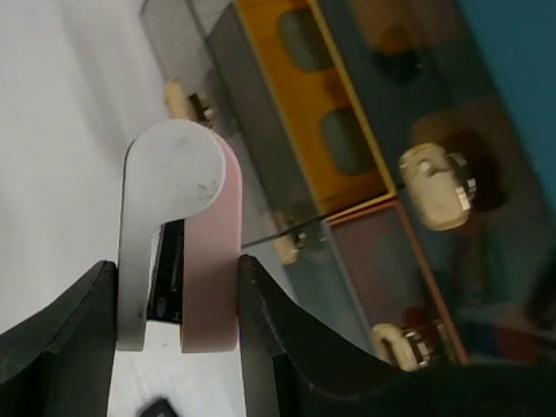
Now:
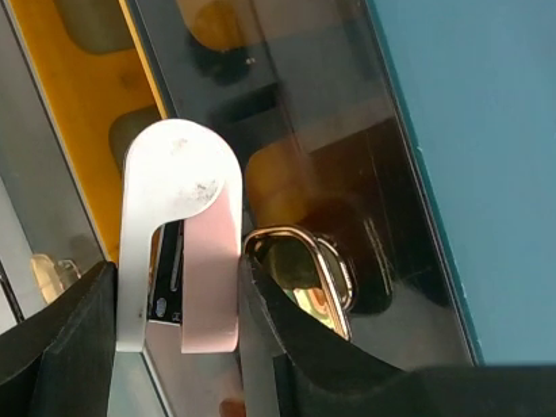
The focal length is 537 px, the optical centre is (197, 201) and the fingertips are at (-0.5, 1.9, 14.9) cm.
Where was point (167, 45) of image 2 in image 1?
[356, 61]
